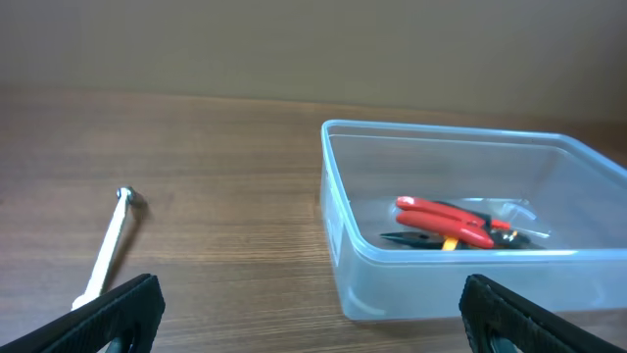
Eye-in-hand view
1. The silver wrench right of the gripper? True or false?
False
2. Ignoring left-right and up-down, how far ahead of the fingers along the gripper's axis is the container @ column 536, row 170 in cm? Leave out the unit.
29.0
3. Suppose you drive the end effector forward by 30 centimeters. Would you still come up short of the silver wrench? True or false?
False
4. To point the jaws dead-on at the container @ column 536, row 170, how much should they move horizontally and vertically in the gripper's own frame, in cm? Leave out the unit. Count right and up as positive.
[27.9, -9.4]
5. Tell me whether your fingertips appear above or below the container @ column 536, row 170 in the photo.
Below
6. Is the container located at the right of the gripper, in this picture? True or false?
True
